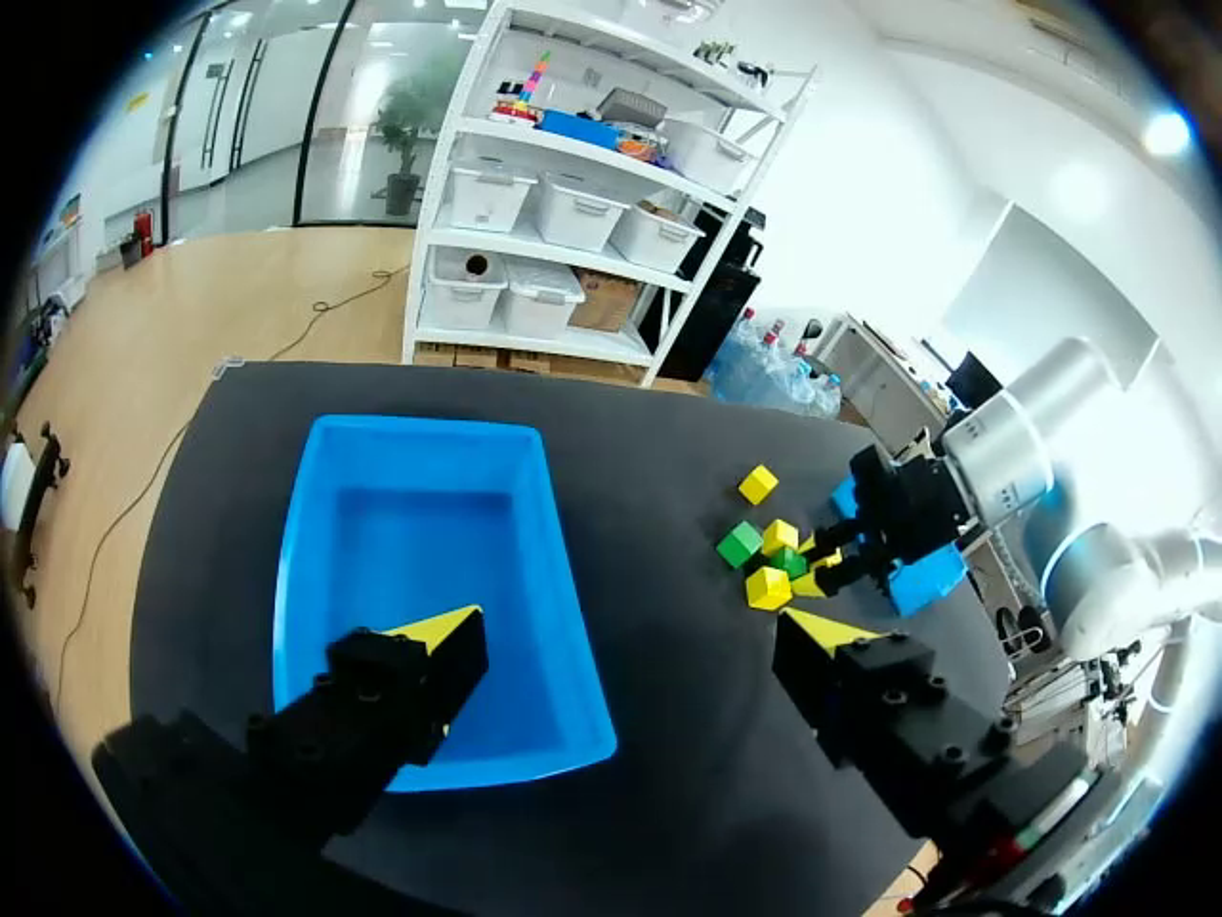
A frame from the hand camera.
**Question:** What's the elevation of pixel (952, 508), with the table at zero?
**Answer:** Its height is 18.7 cm.

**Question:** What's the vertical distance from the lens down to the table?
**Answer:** It's 27.0 cm up.

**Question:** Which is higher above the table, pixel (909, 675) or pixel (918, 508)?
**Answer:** It's pixel (909, 675).

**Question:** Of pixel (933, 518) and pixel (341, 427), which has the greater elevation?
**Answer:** It's pixel (933, 518).

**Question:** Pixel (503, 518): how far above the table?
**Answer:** It's 0.0 cm up.

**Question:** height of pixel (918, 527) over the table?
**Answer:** It's 15.4 cm up.

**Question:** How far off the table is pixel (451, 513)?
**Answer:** It's 0.0 cm up.

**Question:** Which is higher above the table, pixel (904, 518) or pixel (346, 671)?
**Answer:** It's pixel (346, 671).

